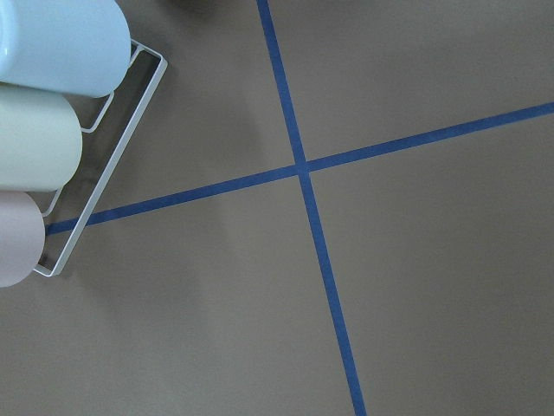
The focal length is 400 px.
(1) How far from the cup rack at (115, 161) is pixel (1, 146)?
(1) 0.130 m (2) 0.258 m
Solution: 1
(2) I want to know how far pixel (98, 374) is from pixel (108, 249).
(1) 0.118 m (2) 0.030 m (3) 0.060 m
Solution: 1
(3) Say the depth of the cup rack at (115, 161).
(1) 0.374 m (2) 0.947 m (3) 0.595 m (4) 0.235 m
Solution: 1
(4) Compute the depth of pixel (1, 146) in camera coordinates.
(1) 0.053 m (2) 0.245 m (3) 0.114 m (4) 0.024 m
Solution: 2
